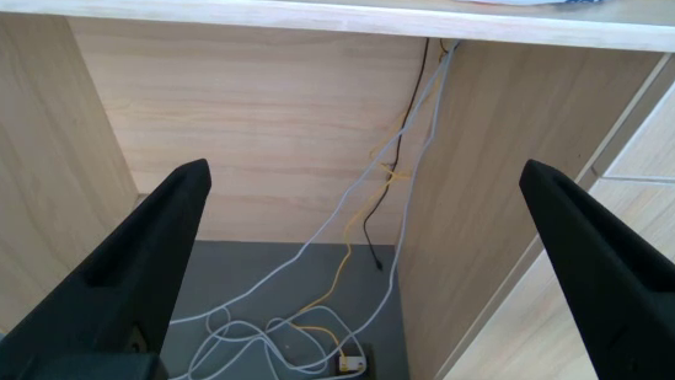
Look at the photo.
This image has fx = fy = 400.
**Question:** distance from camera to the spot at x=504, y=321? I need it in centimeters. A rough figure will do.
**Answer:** 64 cm, roughly.

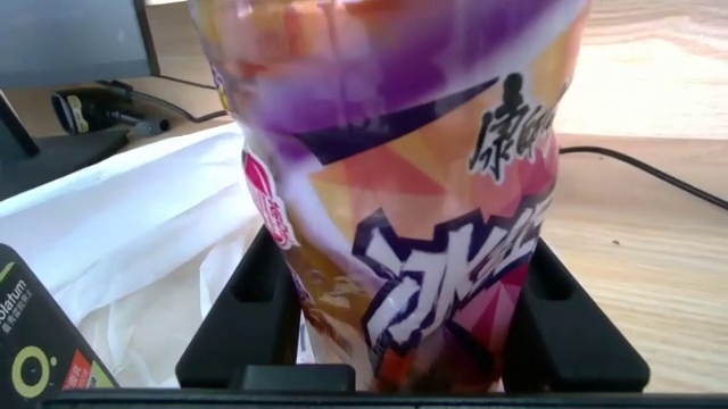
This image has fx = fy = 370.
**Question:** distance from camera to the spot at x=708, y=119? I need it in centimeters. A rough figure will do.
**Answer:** 34 cm, roughly.

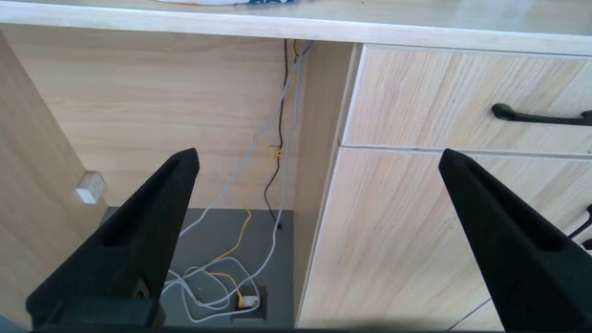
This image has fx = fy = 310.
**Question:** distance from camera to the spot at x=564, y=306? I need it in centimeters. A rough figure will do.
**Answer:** 7 cm, roughly.

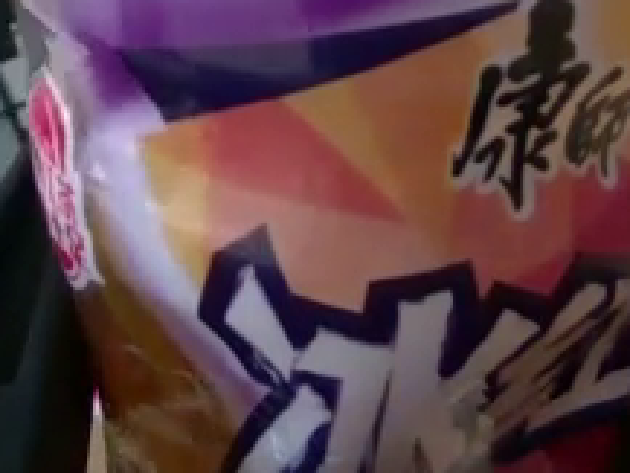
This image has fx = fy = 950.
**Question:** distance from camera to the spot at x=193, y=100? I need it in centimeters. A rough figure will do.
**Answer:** 6 cm, roughly.

